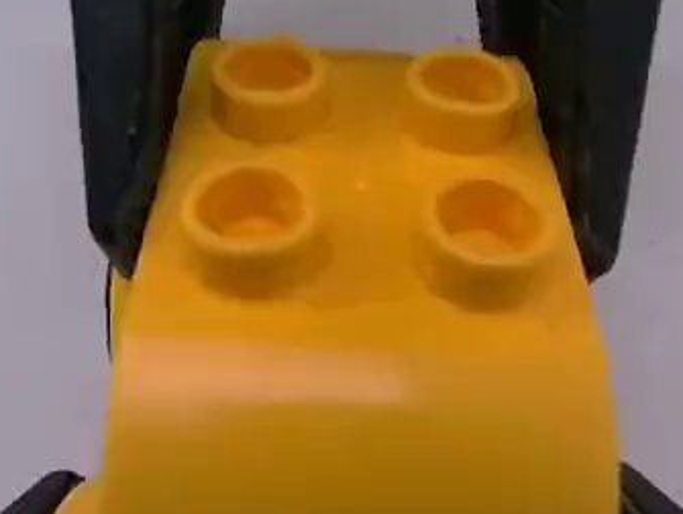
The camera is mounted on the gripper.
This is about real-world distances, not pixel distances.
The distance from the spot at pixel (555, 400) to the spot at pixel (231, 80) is 3.9 centimetres.
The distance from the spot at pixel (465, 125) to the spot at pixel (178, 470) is 3.6 centimetres.
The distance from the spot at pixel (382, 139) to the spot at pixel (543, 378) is 2.7 centimetres.
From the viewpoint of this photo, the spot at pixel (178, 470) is 5.2 centimetres away.
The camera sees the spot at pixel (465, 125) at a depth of 6.8 centimetres.
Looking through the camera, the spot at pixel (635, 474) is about 8.4 centimetres away.
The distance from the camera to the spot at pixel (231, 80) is 7.1 centimetres.
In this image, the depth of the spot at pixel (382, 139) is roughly 7.1 centimetres.
